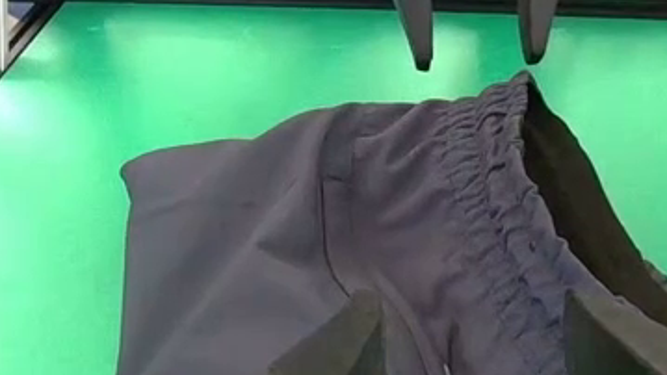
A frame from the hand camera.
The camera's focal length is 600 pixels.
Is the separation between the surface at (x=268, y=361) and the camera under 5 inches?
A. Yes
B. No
B
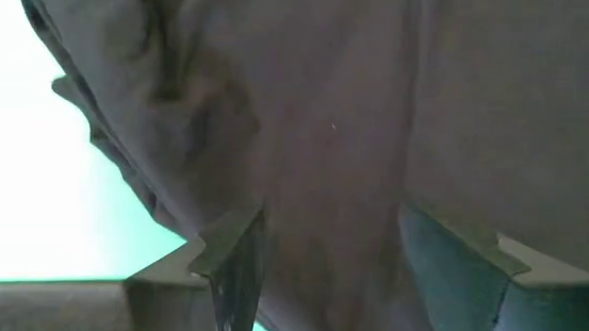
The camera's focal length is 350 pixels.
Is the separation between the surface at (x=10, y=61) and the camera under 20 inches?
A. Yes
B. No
A
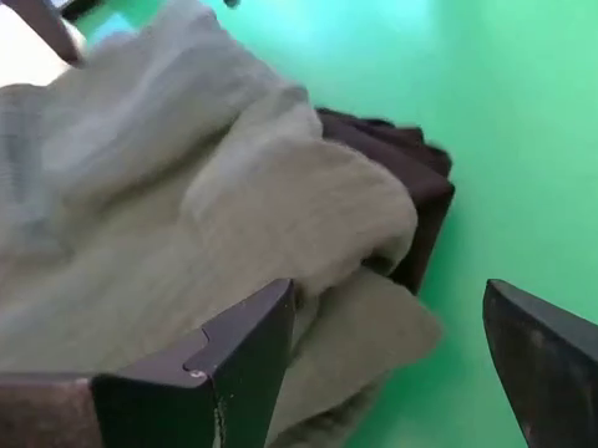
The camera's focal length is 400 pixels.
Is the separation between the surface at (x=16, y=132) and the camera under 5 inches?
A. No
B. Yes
A
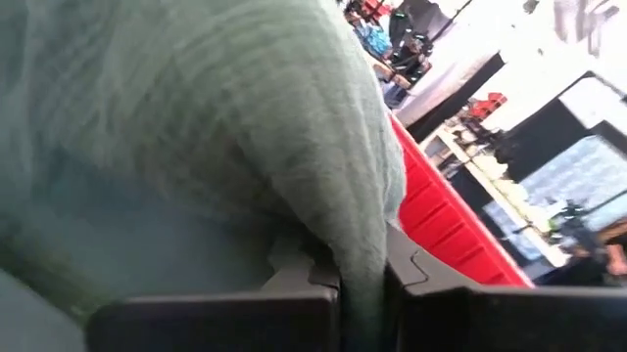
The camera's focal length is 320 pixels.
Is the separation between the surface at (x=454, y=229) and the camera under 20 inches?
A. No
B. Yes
B
